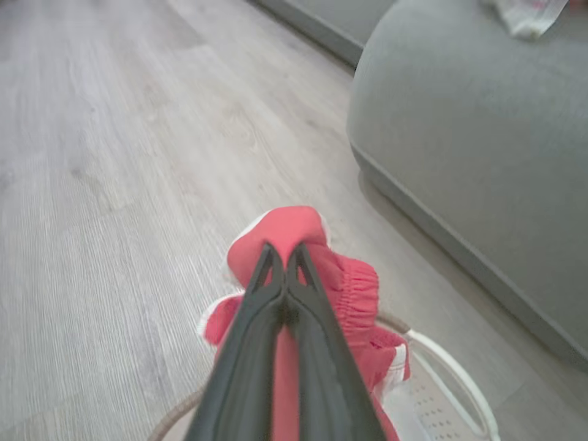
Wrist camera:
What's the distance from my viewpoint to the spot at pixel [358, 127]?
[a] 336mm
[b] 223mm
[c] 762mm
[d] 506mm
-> d
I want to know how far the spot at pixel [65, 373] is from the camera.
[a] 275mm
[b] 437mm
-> b
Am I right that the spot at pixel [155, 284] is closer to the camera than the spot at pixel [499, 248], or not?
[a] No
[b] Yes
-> a
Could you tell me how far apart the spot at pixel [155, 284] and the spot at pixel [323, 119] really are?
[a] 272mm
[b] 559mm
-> b
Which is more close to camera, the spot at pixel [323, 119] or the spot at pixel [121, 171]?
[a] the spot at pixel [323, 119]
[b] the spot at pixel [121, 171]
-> b
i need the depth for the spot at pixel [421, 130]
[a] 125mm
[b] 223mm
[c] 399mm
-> c
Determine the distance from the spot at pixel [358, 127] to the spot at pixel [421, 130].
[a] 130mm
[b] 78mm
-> a
